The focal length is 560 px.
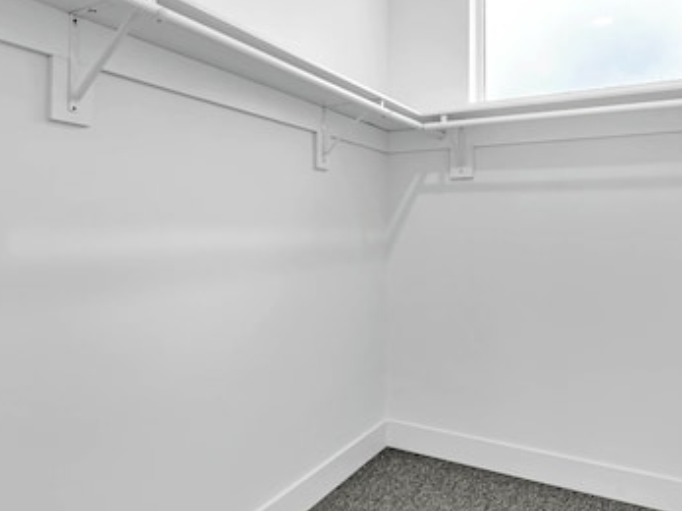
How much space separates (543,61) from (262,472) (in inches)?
80.1

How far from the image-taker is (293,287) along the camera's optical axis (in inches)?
81.2

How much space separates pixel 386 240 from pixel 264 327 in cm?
102

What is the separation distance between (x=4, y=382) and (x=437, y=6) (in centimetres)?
237

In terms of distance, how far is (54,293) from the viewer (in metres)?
1.21

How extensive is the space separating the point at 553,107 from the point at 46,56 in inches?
73.5

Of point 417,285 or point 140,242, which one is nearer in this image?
point 140,242

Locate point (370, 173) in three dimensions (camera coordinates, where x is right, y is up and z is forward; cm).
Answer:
(13, 38, 261)

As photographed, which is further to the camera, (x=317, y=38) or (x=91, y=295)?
(x=317, y=38)

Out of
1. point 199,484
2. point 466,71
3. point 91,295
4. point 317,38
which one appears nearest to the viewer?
point 91,295

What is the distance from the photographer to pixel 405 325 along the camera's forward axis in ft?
9.03

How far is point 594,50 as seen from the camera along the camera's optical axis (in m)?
2.40

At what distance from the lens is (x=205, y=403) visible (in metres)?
1.66

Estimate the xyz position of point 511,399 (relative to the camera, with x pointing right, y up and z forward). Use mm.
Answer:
(730, -618, 2546)

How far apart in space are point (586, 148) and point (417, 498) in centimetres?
155

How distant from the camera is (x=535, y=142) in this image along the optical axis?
2.43m

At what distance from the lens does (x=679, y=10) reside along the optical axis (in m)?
2.27

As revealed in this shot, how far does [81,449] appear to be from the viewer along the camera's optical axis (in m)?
1.29

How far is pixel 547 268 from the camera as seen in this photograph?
2.45 meters

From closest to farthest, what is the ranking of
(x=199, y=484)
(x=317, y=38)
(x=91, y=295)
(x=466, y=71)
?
1. (x=91, y=295)
2. (x=199, y=484)
3. (x=317, y=38)
4. (x=466, y=71)

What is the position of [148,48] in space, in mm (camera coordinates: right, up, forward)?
(-497, 534, 1385)

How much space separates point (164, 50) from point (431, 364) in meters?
1.87
